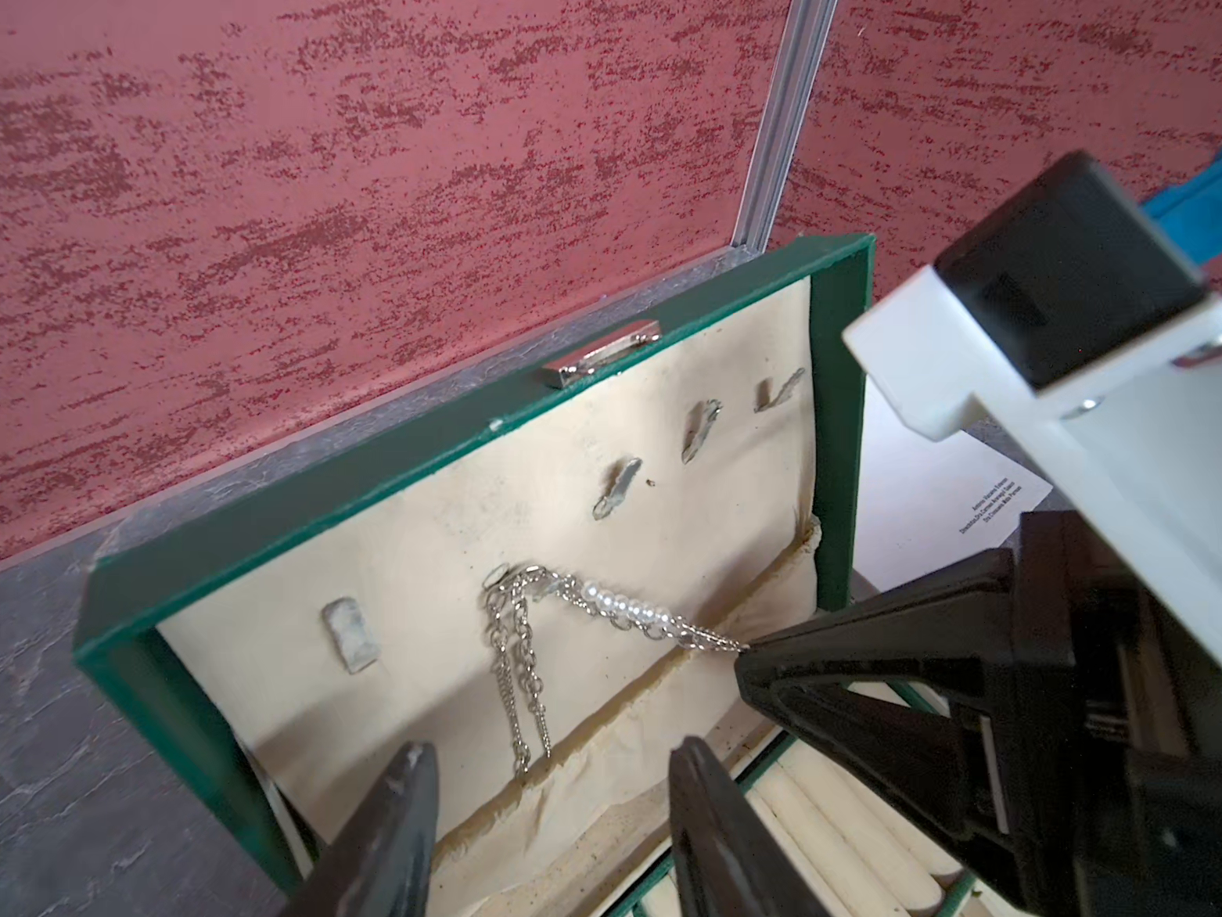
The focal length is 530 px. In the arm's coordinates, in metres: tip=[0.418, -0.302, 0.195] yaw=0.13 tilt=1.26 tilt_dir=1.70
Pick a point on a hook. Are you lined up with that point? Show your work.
Hook: at (538, 586)
Where the gripper would land if lowered straight down: (545, 898)
Error right in the image ≈ -0.004 m
Error up in the image ≈ 0.056 m
Image right, in the arm's axes = (cos(yaw), sin(yaw)) = (cos(0.13), sin(0.13)) = (0.992, 0.130)
Image up, in the arm's axes = (-sin(yaw), cos(yaw)) = (-0.130, 0.992)
Move = error right × image right + error up × image up = -0.004 × (0.992, 0.130) + 0.056 × (-0.130, 0.992) = (-0.011, 0.055) m
Goal = tip + move = (0.418, -0.302) + (-0.011, 0.055) = (0.407, -0.247) m
Distance to move = √((-0.011)² + 0.055²) = 0.056 m
Lined up (within 0.02 m)? 0.056 ≥ 0.02, so no
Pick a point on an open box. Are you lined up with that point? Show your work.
Open box: at (262, 522)
Where the gripper would land if lowered straight down: (545, 898)
Error right in the image ≈ -0.057 m
Error up in the image ≈ 0.034 m
Image right, in the arm's axes = (cos(yaw), sin(yaw)) = (cos(0.13), sin(0.13)) = (0.992, 0.130)
Image up, in the arm's axes = (-sin(yaw), cos(yaw)) = (-0.130, 0.992)
Move = error right × image right + error up × image up = -0.057 × (0.992, 0.130) + 0.034 × (-0.130, 0.992) = (-0.061, 0.026) m
Goal = tip + move = (0.418, -0.302) + (-0.061, 0.026) = (0.357, -0.276) m
Distance to move = √((-0.061)² + 0.026²) = 0.066 m
Lined up (within 0.02 m)? 0.066 ≥ 0.02, so no
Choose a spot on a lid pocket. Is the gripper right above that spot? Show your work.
Lid pocket: at (618, 780)
Where the gripper would land if lowered straight down: (545, 898)
Error right in the image ≈ 0.026 m
Error up in the image ≈ 0.029 m
Image right, in the arm's axes = (cos(yaw), sin(yaw)) = (cos(0.13), sin(0.13)) = (0.992, 0.130)
Image up, in the arm's axes = (-sin(yaw), cos(yaw)) = (-0.130, 0.992)
Move = error right × image right + error up × image up = 0.026 × (0.992, 0.130) + 0.029 × (-0.130, 0.992) = (0.022, 0.032) m
Goal = tip + move = (0.418, -0.302) + (0.022, 0.032) = (0.440, -0.270) m
Distance to move = √(0.022² + 0.032²) = 0.039 m
Lined up (within 0.02 m)? 0.039 ≥ 0.02, so no
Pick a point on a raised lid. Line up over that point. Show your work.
Raised lid: at (426, 502)
Where the gripper would land if lowered straight down: (545, 898)
Error right in the image ≈ -0.031 m
Error up in the image ≈ 0.055 m
Image right, in the arm's axes = (cos(yaw), sin(yaw)) = (cos(0.13), sin(0.13)) = (0.992, 0.130)
Image up, in the arm's axes = (-sin(yaw), cos(yaw)) = (-0.130, 0.992)
Move = error right × image right + error up × image up = -0.031 × (0.992, 0.130) + 0.055 × (-0.130, 0.992) = (-0.038, 0.051) m
Goal = tip + move = (0.418, -0.302) + (-0.038, 0.051) = (0.380, -0.251) m
Distance to move = √((-0.038)² + 0.051²) = 0.064 m
Already lined up (within 0.02 m)? 0.064 ≥ 0.02, so no
